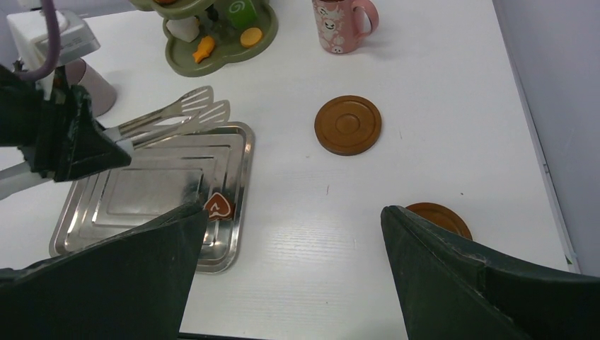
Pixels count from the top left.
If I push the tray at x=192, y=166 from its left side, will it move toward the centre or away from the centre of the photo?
toward the centre
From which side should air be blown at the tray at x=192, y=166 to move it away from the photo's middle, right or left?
right
